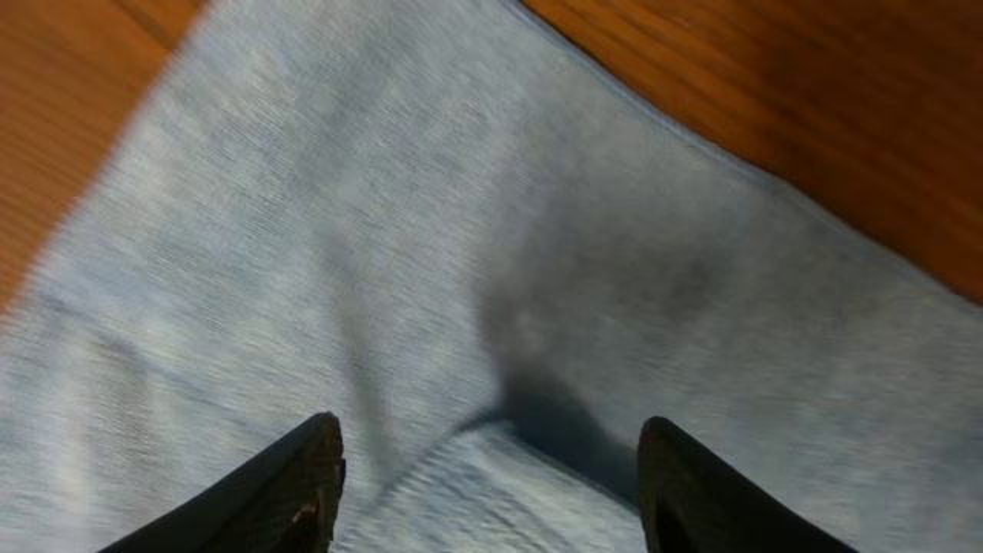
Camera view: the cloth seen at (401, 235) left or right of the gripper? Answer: I'm going with left.
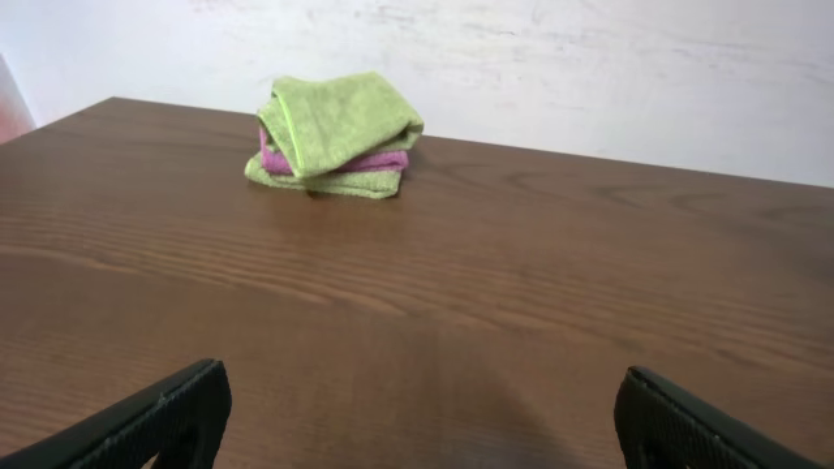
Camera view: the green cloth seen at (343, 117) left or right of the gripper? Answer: I'm going with left.
